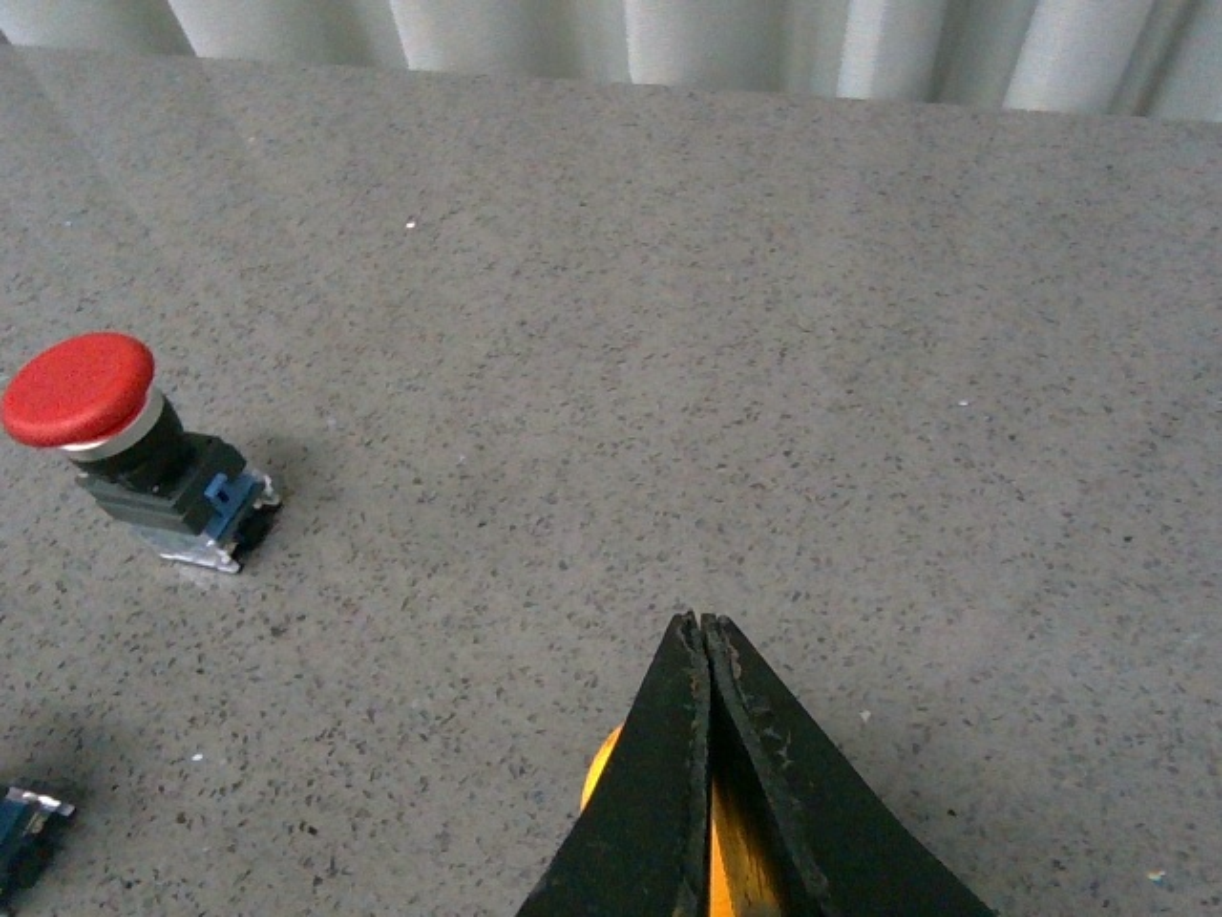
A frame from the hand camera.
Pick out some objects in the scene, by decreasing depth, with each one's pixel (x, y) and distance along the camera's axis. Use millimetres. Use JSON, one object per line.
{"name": "black plastic part", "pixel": [254, 526], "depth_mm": 262}
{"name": "black plastic part", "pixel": [180, 505], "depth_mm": 219}
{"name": "black plastic part", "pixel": [159, 455], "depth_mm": 212}
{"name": "red push button switch", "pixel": [90, 386], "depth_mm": 194}

